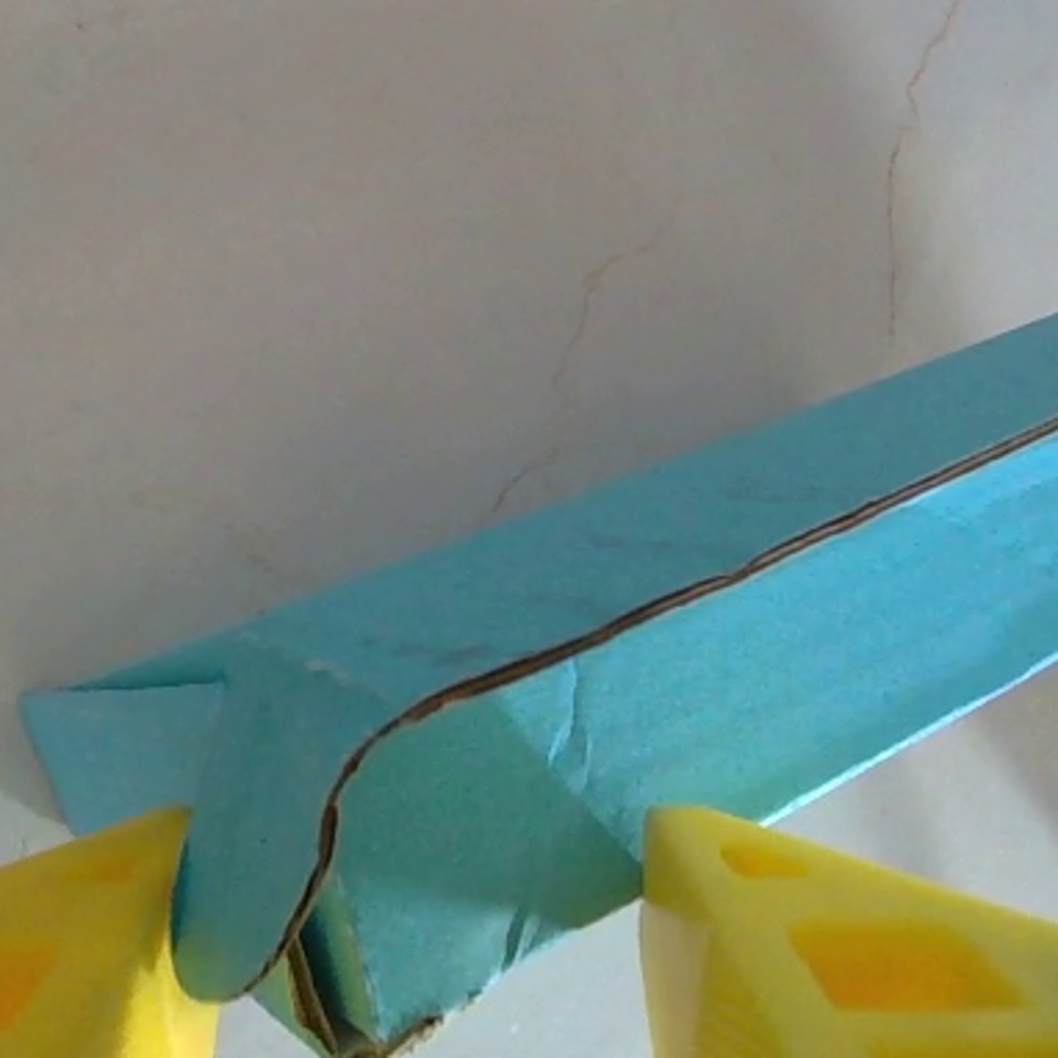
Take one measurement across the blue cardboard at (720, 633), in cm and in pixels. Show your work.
Actual size ≈ 3.7 cm
Edges: (658, 468), (786, 810)
Apparent size = √((786 − 658)² + (810 − 468)²) = 365 px
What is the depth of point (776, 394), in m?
0.28
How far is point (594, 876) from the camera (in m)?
0.09
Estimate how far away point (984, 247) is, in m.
0.33
